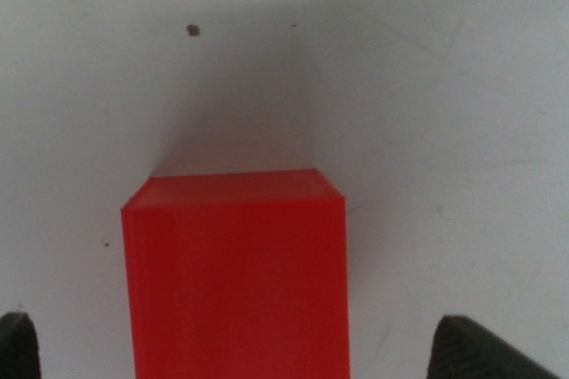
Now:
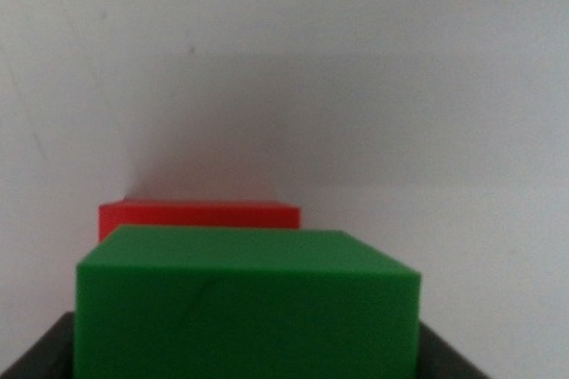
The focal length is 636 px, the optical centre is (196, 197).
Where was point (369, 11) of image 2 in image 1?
out of view
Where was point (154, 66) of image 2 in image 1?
out of view
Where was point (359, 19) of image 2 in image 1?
out of view
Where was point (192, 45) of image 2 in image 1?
out of view
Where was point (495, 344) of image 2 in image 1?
[107, 121]
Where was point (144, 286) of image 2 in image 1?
moved
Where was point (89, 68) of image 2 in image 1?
out of view
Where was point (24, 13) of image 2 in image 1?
out of view
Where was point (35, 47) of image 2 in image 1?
out of view
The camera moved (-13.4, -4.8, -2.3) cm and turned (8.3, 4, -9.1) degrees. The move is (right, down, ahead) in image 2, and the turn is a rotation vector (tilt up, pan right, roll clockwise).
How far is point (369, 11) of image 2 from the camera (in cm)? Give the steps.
Same point in image 1: out of view, so can't triangulate
Estimated depth ≈ 20.1 cm
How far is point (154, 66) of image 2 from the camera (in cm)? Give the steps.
Same point in image 1: out of view, so can't triangulate
Estimated depth ≈ 20.1 cm
